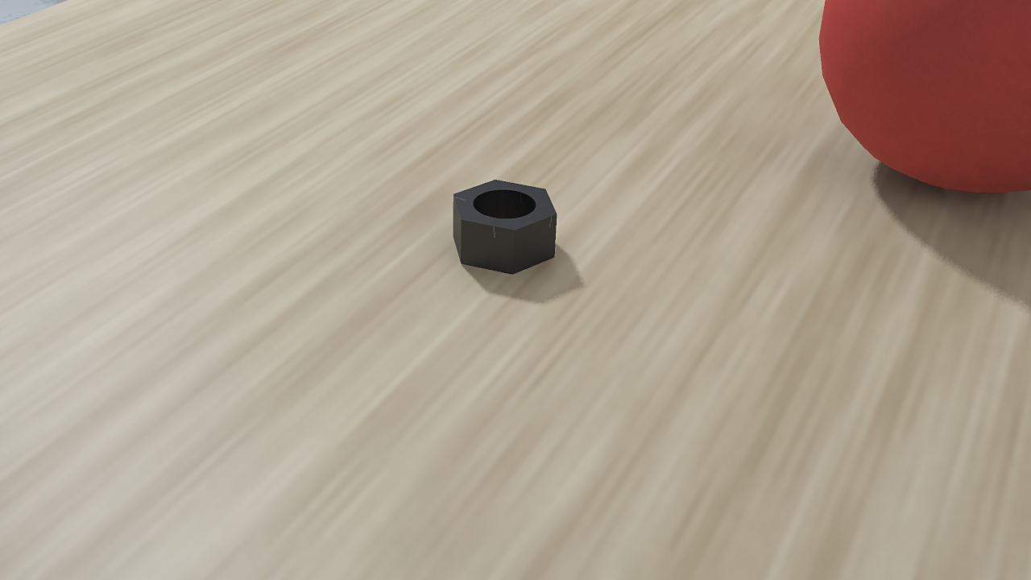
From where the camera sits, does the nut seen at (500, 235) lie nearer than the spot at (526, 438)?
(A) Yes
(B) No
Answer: (B) No
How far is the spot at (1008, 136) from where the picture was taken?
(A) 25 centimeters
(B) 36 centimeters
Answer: (A) 25 centimeters
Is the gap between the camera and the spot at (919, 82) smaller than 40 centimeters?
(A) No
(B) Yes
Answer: (B) Yes
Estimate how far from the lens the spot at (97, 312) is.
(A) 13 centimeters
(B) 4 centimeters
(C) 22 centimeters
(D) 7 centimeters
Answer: (C) 22 centimeters
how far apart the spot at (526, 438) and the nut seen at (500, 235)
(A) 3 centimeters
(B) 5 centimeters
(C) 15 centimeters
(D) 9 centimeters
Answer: (B) 5 centimeters
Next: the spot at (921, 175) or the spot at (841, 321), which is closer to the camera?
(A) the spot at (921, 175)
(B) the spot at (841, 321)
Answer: (B) the spot at (841, 321)
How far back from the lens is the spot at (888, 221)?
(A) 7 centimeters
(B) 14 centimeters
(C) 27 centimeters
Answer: (C) 27 centimeters
